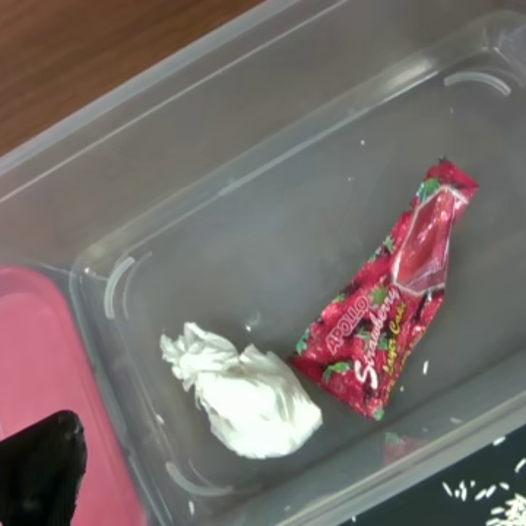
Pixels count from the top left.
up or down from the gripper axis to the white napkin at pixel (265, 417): down
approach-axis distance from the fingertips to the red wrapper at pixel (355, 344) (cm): 13.1
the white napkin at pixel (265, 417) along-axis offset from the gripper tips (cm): 9.2
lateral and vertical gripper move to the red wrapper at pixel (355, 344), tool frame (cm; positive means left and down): -2.2, 6.8
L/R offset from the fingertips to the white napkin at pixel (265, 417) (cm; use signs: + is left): 2.1
